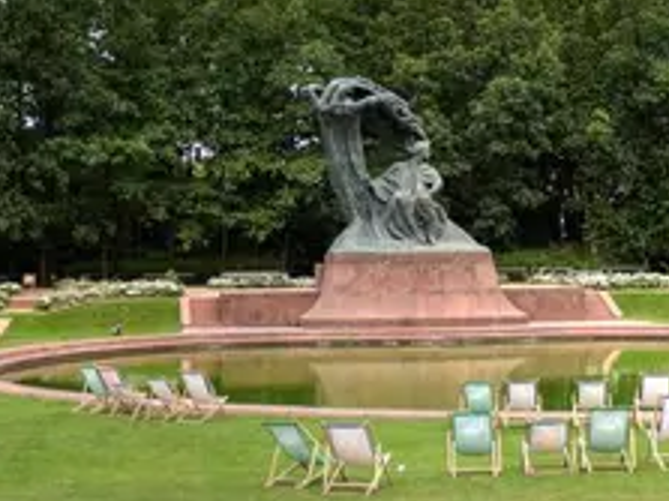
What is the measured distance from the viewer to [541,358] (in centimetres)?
2632

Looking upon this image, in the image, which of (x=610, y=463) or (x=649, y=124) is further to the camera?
(x=649, y=124)

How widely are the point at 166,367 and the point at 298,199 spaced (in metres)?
23.9

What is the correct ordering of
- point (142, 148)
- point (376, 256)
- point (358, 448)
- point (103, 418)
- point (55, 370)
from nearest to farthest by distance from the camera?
point (358, 448) → point (103, 418) → point (55, 370) → point (376, 256) → point (142, 148)

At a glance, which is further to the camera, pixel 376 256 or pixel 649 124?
pixel 649 124

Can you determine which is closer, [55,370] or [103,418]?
[103,418]

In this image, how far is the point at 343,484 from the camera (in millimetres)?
13106

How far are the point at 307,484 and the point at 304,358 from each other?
46.2 ft

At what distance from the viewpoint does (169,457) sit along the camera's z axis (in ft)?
48.5

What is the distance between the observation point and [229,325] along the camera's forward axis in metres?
32.8

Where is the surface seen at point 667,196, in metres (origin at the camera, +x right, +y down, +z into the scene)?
(13.64, -2.22, 51.73)

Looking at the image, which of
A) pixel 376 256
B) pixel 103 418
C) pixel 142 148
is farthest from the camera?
pixel 142 148

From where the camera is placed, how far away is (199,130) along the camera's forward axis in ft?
169

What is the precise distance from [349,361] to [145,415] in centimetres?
932

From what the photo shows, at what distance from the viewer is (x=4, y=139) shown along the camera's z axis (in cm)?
4819

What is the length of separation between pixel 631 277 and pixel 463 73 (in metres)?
13.7

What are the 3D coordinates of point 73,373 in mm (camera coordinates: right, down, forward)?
(-4998, 2351, 24652)

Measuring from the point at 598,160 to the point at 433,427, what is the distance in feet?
123

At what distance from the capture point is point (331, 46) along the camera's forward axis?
50.5m

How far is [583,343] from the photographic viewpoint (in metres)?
28.8

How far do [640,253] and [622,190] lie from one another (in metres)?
2.78

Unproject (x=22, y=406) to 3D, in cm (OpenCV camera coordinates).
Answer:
(-456, 228, 1885)

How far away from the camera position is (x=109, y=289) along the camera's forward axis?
37.4 metres
